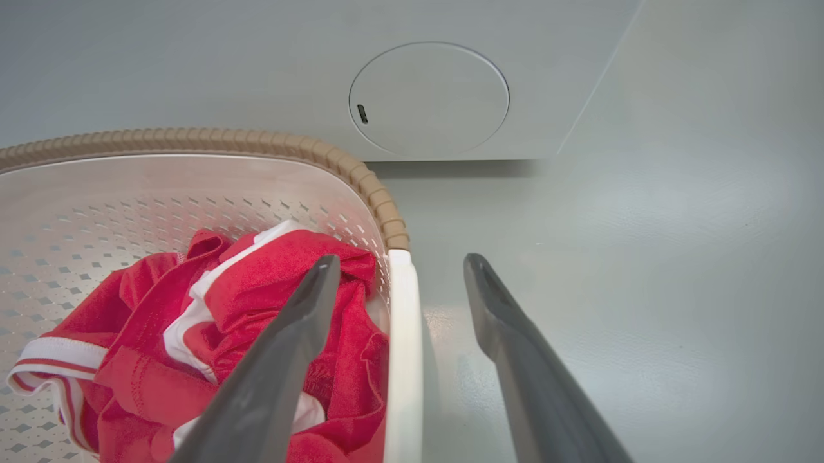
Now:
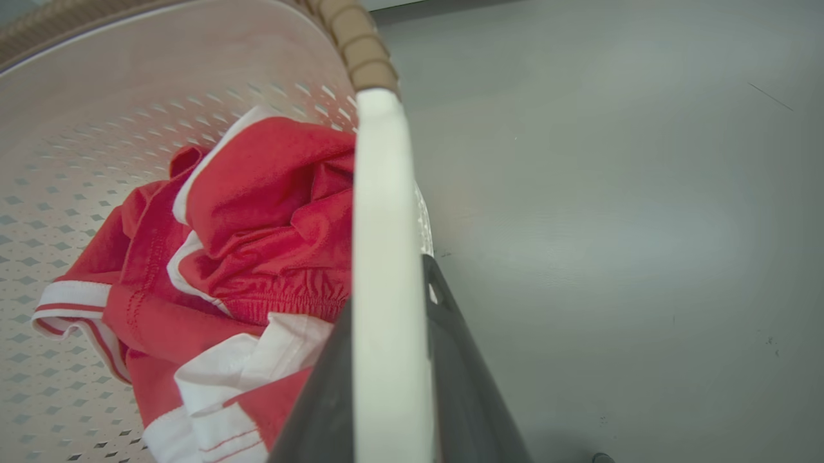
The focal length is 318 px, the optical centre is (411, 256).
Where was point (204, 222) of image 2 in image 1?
moved
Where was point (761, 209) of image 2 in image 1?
out of view
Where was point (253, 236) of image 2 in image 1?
moved
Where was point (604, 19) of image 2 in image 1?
[548, 224]
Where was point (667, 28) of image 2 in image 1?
[628, 249]
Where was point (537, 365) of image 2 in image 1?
out of view
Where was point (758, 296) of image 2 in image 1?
out of view
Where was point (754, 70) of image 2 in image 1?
[741, 321]
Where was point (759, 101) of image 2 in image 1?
[751, 369]
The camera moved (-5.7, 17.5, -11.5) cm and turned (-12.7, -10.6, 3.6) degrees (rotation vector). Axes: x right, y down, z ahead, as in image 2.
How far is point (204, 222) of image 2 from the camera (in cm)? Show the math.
Same point in image 1: it moved, so can't triangulate
Depth by eye: about 14.3 cm
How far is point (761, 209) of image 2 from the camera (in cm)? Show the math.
Same point in image 1: out of view, so can't triangulate
Depth by eye: about 27.3 cm
